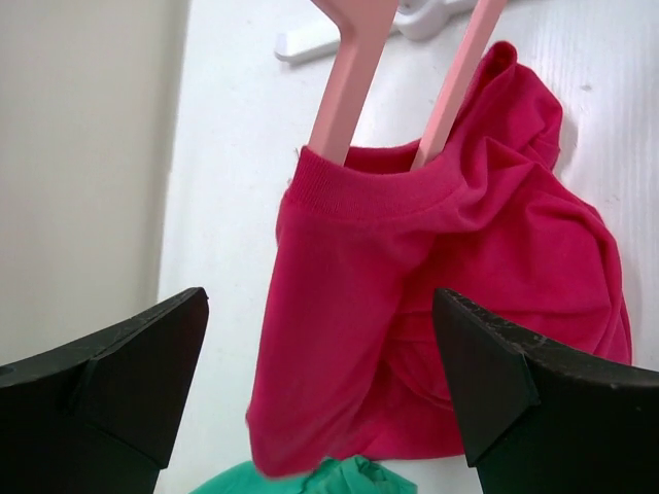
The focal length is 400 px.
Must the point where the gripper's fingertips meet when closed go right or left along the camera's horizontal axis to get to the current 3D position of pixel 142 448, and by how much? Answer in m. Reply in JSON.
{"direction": "left", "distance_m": 0.041}

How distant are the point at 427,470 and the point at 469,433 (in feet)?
0.883

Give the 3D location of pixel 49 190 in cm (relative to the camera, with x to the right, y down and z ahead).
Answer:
(-39.3, -8.6, 55.4)

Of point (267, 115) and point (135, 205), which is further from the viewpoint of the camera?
point (135, 205)

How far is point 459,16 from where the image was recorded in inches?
14.12

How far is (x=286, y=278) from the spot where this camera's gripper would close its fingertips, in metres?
0.013

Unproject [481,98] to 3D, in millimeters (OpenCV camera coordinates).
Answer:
(99, -103, 266)

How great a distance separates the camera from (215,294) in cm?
54.4

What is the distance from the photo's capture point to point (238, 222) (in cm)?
52.8

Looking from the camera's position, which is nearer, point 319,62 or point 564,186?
point 564,186

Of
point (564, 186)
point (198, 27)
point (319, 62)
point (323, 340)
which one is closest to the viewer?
point (323, 340)

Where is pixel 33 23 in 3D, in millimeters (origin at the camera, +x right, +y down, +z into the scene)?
(-400, -307, 534)

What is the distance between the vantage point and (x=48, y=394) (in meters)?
0.067

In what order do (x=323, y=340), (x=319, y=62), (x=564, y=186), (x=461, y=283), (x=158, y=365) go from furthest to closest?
(x=319, y=62)
(x=564, y=186)
(x=461, y=283)
(x=323, y=340)
(x=158, y=365)

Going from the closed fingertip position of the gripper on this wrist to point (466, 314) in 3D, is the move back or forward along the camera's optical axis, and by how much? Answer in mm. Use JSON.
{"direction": "back", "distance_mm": 38}

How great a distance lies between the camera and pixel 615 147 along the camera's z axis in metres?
0.277

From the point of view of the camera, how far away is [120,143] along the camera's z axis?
62.9 cm

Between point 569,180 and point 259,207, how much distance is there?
0.339m

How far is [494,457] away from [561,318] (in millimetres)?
182

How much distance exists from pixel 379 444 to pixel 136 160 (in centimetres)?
56.5

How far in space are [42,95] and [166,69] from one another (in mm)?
200

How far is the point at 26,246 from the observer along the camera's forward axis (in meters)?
0.535

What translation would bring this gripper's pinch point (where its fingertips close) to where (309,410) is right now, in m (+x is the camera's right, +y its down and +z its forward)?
(-0.005, 0.058, 0.040)

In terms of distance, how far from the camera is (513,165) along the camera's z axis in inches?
10.63

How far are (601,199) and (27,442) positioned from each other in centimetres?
32.8

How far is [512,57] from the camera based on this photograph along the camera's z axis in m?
0.270

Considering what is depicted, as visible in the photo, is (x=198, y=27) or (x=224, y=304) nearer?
(x=224, y=304)
